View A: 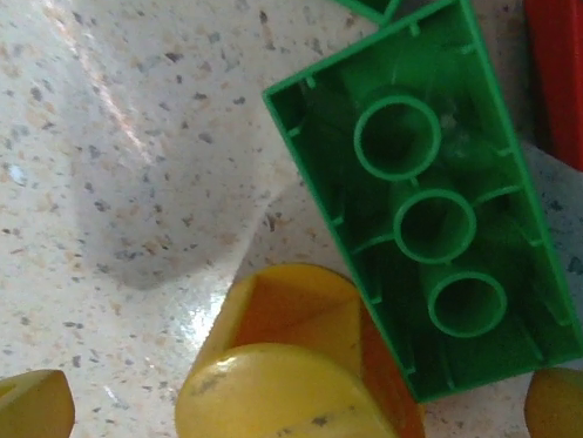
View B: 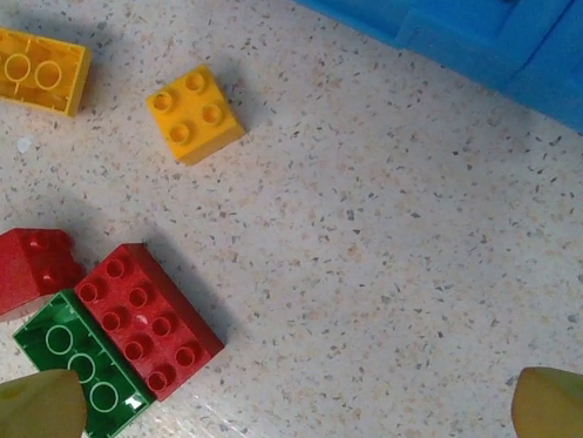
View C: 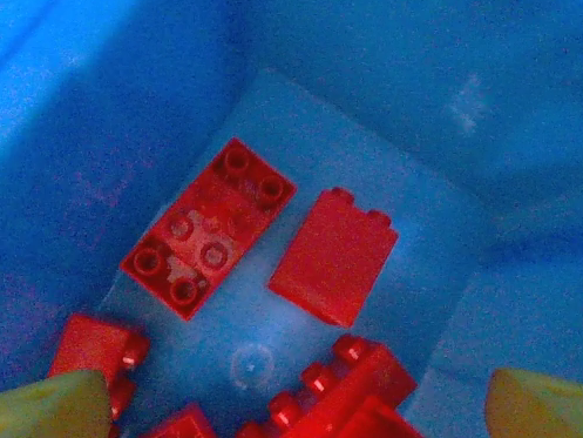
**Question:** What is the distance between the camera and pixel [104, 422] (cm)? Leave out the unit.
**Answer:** 9.2

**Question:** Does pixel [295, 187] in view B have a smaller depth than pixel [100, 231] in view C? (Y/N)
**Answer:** N

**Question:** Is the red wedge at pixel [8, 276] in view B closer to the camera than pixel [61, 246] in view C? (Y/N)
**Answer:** N

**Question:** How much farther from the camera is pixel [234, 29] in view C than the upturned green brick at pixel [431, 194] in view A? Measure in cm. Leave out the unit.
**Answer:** 6.7

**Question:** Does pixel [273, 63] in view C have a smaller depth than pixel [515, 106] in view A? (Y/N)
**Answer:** N

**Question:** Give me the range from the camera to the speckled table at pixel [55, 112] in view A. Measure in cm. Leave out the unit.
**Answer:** 9.8

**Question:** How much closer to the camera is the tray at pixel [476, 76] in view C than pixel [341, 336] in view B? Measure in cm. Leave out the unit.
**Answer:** 7.3

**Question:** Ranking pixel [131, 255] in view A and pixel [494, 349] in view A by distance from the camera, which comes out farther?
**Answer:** pixel [131, 255] in view A

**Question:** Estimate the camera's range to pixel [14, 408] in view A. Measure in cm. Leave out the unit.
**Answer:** 7.6

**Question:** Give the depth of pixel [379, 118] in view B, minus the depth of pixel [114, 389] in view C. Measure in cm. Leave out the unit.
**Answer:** 5.9

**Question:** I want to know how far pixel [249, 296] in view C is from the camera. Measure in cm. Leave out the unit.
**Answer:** 18.2

